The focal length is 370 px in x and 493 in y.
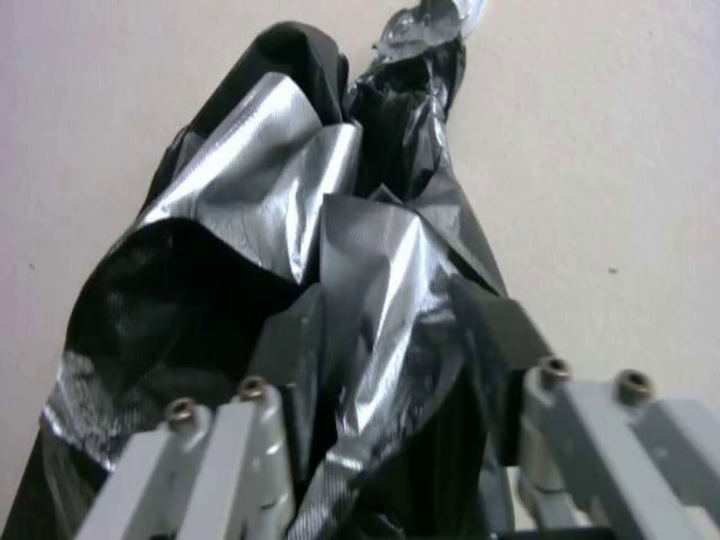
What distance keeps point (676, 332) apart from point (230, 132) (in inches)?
10.79

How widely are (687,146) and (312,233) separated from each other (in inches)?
9.55

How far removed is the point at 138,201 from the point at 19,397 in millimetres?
222

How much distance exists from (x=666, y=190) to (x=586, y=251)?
5.3 cm

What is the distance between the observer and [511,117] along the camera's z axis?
0.825 ft

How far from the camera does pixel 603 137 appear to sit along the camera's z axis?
237mm

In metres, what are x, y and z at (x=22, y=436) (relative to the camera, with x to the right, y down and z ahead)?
(-0.362, 0.131, 0.388)

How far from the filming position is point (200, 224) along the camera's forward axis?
0.121m

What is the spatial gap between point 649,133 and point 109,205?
1.455 feet

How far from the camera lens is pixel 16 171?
14.89 inches

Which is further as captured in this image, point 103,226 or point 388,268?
point 103,226

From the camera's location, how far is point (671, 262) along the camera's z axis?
228mm

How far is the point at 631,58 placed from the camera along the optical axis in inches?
9.10

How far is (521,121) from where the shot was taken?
0.250 metres

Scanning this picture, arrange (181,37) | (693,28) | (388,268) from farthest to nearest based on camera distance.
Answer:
(181,37) → (693,28) → (388,268)

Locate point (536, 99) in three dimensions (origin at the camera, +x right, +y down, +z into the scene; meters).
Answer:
(0.120, -0.090, 0.247)

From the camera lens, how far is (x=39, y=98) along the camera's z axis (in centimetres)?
36.8

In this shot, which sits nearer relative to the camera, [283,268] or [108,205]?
[283,268]

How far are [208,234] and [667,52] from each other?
11.06 inches

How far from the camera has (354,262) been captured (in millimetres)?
125

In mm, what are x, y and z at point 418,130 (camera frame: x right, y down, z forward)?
(32, -59, 200)

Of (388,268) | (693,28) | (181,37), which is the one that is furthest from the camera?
(181,37)

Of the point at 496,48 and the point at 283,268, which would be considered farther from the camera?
the point at 496,48
